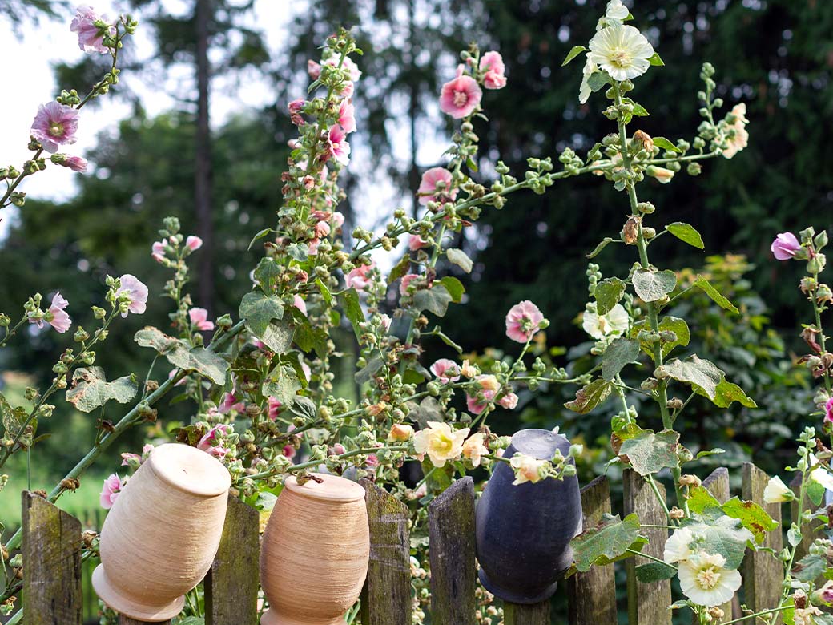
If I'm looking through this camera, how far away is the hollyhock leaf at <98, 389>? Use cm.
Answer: 190.4cm
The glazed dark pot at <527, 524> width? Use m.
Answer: 0.147m
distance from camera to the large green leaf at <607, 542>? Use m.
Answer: 1.858m
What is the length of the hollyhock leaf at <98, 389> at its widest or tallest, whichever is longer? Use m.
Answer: 0.097m
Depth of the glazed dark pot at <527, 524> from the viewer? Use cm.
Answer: 193.5cm
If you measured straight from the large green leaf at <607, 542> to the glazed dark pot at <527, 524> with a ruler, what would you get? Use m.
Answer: 0.132m
